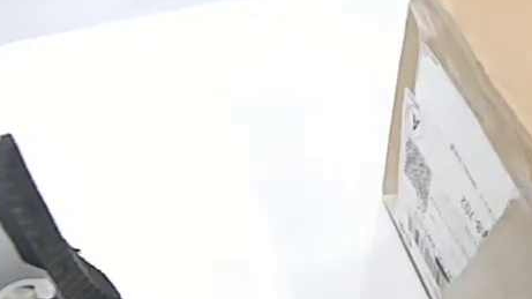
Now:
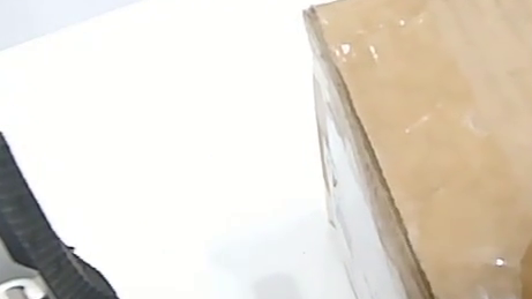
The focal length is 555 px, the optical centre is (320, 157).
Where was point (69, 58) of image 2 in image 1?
[174, 34]
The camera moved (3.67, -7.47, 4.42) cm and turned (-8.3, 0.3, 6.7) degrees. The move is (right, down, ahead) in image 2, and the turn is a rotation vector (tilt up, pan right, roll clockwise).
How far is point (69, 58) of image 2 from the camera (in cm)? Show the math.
Match in image 1: (174, 34)
Lens distortion: small
Without the rotation = (174, 34) rotated by (8.3, -0.3, -6.7) degrees = (146, -35)
Parallax in y = -35 - 58 = -93 px
Pixels from centre = -35 - 157 = -192 px
Depth = (focal length * move down - pixels from centre * move ahead) / parallax = (555 * (-7.47) - (-192) * 4.42) / (-93) = (-4145.85 - (-848.64)) / (-93) = -3297.21 / (-93) = 35.5 cm
